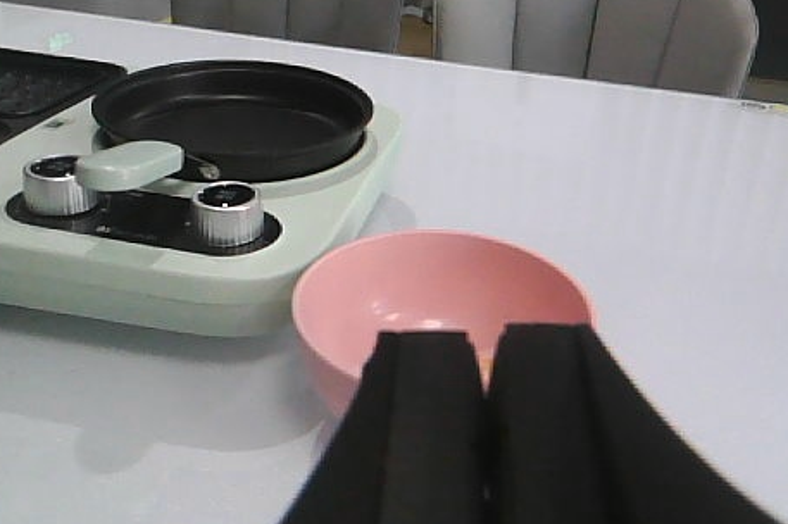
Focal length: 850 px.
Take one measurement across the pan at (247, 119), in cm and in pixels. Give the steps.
Physical span: about 15.3 cm
Edges: (97, 121), (368, 121)
Span in pixels = 368 - 97 = 271 px
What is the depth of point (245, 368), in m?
0.411
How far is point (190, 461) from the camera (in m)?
0.353
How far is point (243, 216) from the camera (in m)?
0.398
